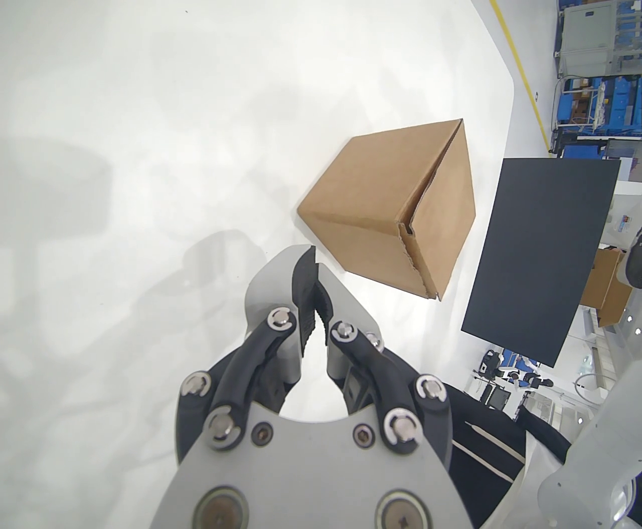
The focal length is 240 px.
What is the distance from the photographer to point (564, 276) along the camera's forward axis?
784 mm

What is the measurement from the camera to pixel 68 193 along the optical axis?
0.311 feet

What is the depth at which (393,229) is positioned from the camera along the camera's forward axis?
120 millimetres

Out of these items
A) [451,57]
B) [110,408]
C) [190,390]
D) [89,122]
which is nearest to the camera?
[190,390]

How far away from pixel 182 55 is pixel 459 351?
4.446 m

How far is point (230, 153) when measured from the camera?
13.6cm

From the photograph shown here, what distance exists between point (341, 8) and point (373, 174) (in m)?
0.128

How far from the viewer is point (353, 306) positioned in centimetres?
10.0

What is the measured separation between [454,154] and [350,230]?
0.072 meters

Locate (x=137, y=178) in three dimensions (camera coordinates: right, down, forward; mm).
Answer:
(-83, -42, 110)

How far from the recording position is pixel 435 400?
70 millimetres

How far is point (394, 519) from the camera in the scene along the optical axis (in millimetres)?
45

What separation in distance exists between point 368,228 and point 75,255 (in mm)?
141

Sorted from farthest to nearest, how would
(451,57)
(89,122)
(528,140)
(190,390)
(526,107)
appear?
(528,140) > (526,107) > (451,57) > (89,122) > (190,390)

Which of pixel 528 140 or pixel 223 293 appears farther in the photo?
pixel 528 140

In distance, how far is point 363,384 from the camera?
2.90 inches

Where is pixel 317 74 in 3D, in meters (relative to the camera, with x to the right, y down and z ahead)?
(0.003, -0.132, 0.159)

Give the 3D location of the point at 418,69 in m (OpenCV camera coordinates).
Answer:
(0.104, -0.197, 0.226)

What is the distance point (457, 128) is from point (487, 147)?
35.8 centimetres

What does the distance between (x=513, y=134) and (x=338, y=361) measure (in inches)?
158.81

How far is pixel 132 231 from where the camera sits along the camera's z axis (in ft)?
0.373

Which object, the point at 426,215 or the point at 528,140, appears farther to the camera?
the point at 528,140

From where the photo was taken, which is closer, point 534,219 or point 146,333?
point 146,333
